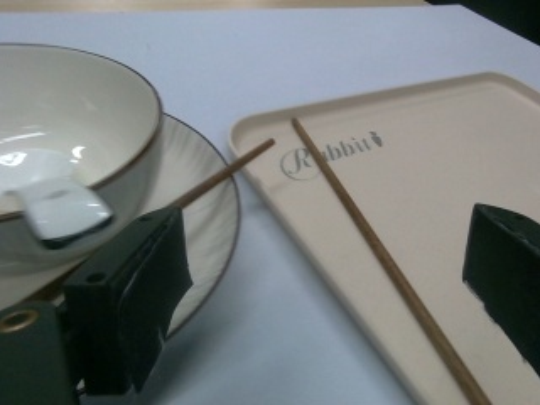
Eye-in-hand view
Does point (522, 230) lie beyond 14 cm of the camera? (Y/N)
N
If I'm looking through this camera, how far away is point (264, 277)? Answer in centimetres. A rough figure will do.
19 cm
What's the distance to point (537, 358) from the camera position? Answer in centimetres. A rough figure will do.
7 cm
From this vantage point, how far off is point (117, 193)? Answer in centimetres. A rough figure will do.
13 cm
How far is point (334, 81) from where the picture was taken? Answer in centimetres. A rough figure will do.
36 cm
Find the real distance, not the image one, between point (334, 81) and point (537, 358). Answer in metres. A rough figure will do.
0.33 m
